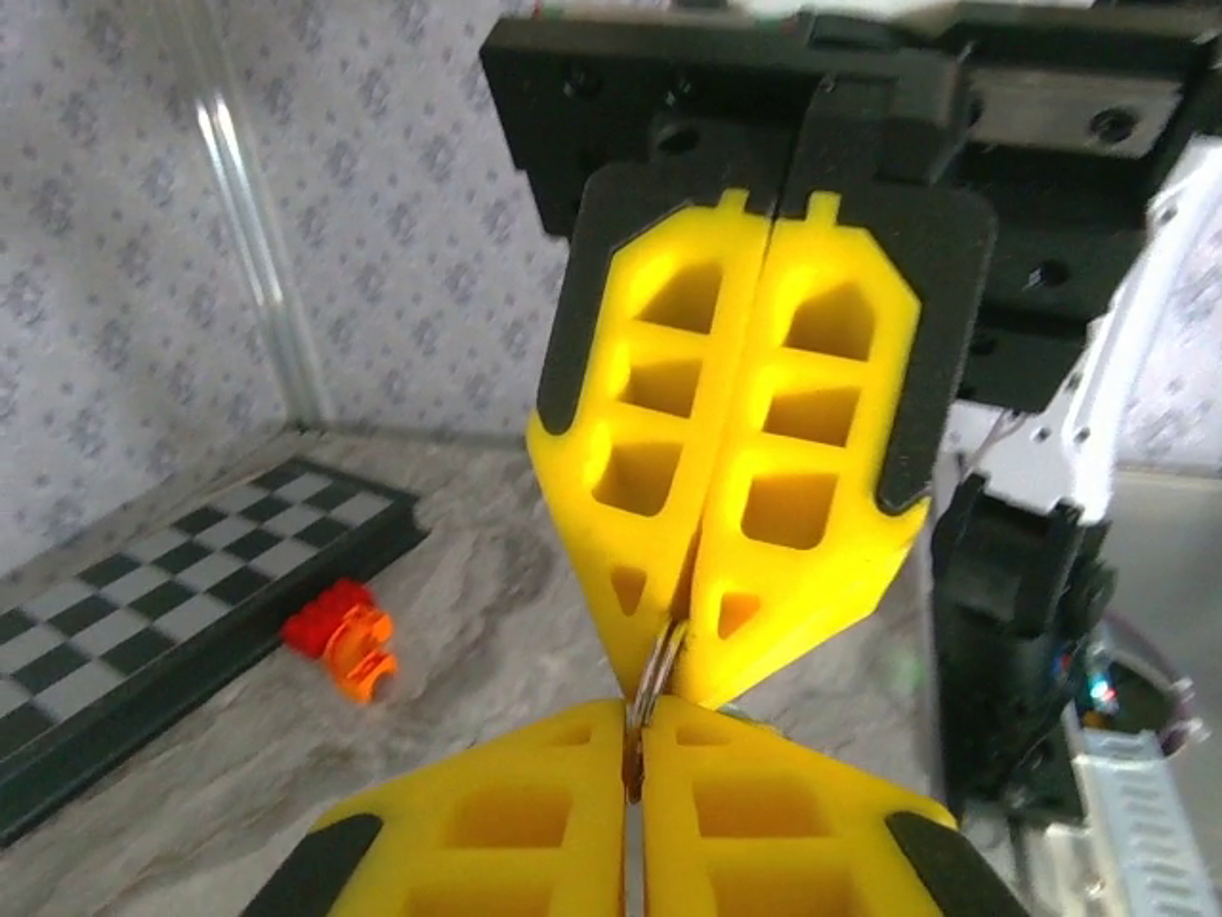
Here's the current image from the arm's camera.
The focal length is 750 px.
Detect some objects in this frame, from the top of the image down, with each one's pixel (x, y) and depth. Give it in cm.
- red and orange toy: [344, 629], 55.0 cm
- checkered chess board: [75, 646], 52.0 cm

